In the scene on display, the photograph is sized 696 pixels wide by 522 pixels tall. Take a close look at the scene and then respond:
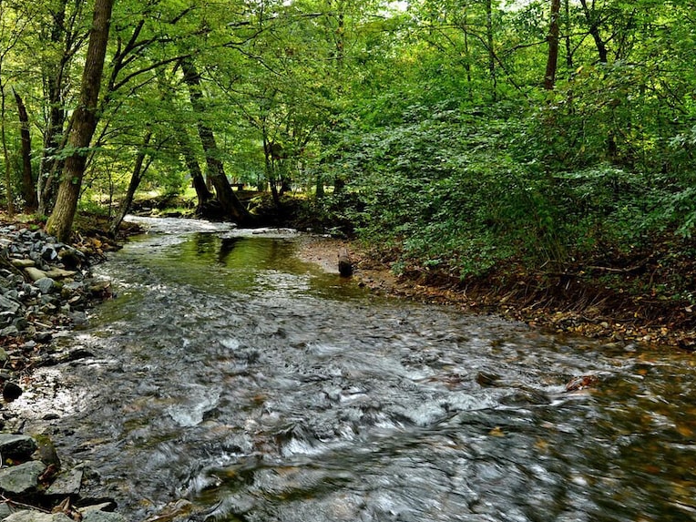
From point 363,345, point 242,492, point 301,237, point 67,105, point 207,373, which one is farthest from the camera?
point 301,237

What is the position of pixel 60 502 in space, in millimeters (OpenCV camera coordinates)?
(-1706, 1431, 3014)

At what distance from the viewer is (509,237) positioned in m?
8.21

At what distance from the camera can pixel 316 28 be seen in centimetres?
1429

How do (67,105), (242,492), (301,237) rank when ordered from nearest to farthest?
(242,492)
(67,105)
(301,237)

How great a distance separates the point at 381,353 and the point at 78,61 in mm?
16163

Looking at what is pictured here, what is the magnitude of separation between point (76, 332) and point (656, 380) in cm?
675

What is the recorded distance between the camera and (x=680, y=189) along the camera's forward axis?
6710mm

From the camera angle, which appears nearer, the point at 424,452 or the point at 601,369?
the point at 424,452

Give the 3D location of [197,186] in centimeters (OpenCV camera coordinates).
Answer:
(-736, -363, 2508)

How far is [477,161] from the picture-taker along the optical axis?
7.75 metres

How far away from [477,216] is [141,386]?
5765 mm

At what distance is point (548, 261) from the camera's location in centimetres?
796

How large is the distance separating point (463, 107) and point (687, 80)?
4.61 meters

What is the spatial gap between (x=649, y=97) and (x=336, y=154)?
9621 mm

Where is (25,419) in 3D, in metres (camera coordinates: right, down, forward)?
(-2.67, 1.31, 4.20)

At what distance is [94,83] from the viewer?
10510 mm

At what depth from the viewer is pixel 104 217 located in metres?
19.8

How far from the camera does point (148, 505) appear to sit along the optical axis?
311 centimetres

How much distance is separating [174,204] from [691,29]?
28.6 metres

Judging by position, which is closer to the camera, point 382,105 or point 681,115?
point 681,115

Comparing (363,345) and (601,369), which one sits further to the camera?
(363,345)

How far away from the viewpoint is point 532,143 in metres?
7.72
